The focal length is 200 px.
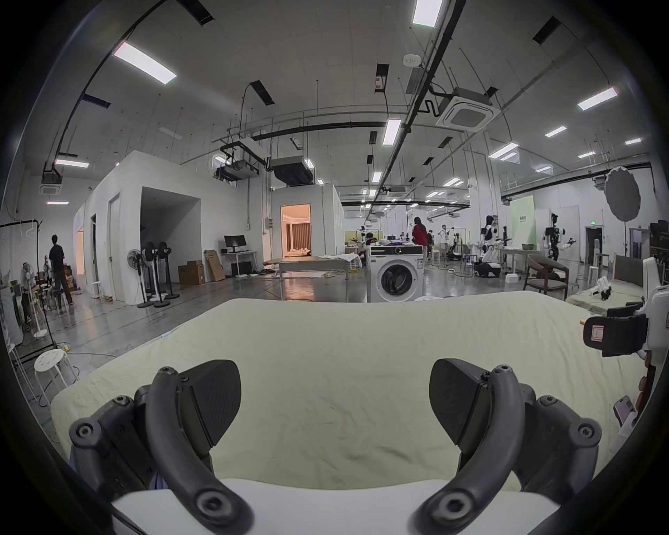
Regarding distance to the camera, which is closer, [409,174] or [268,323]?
[268,323]

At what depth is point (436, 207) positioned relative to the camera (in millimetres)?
7608

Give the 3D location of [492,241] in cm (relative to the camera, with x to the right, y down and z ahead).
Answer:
(392.3, -66.4, 387.1)

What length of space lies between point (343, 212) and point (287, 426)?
817.1 centimetres

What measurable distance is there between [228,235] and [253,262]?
1.329 metres

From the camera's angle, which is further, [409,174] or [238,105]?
[409,174]

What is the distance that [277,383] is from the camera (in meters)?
0.398

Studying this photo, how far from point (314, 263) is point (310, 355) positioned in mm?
1532

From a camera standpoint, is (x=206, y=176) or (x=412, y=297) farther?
(x=206, y=176)

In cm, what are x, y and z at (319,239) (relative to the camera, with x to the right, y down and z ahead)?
(-55.1, -104.2, 708.9)

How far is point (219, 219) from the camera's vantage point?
17.329ft

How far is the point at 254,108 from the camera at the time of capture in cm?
451.2

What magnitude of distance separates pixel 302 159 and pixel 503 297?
5949 mm

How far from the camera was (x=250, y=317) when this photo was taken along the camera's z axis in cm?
81.5

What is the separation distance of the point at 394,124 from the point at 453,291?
3.605 meters

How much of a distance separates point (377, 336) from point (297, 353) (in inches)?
10.61

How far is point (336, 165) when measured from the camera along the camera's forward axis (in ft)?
27.787

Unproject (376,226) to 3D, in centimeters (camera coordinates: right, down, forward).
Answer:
(170.7, -171.1, 787.9)

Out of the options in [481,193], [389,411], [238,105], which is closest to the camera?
[389,411]

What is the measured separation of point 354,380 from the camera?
0.412 meters

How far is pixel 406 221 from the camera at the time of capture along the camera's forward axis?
7.740 metres

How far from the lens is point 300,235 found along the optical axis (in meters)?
7.469

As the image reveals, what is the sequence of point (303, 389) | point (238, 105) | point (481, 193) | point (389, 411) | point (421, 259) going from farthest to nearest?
point (481, 193) > point (238, 105) > point (421, 259) > point (303, 389) > point (389, 411)
